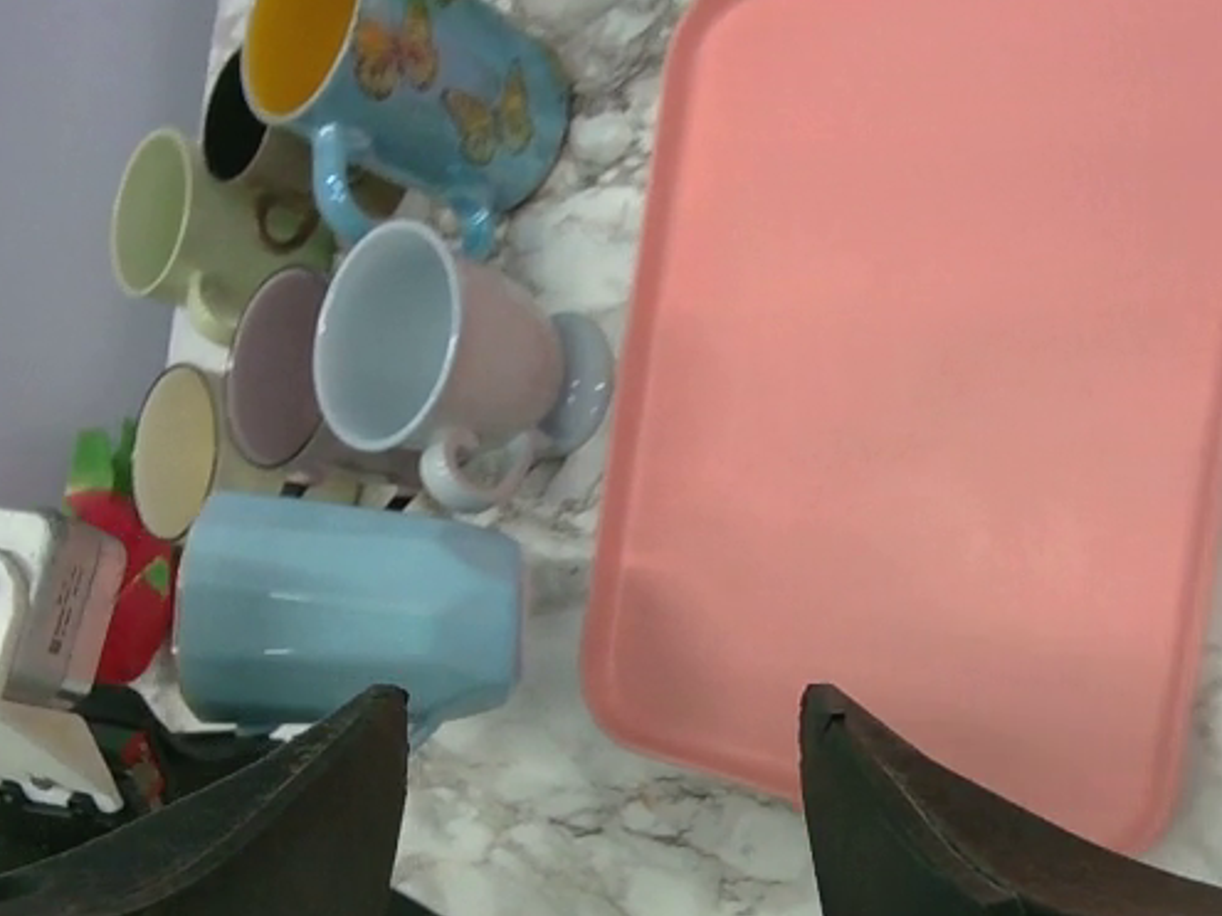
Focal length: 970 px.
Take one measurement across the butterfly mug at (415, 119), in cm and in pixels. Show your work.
Real size: about 12.9 cm
Edge pixels: (262, 119), (566, 119)
Size in the image = 566 - 262 = 304 px
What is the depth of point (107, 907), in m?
0.069
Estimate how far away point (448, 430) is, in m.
0.353
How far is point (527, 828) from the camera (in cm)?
42.9
